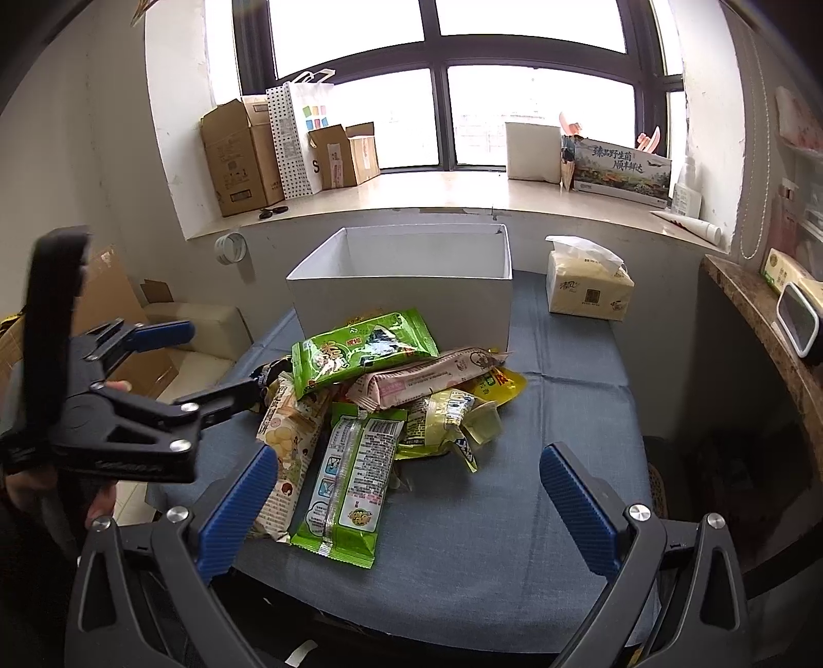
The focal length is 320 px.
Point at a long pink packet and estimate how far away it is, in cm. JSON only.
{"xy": [378, 390], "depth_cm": 28.0}
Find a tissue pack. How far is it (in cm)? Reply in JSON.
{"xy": [587, 286], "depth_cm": 41.8}
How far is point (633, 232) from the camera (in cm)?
45.2
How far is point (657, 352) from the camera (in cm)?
58.1
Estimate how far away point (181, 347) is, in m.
0.994
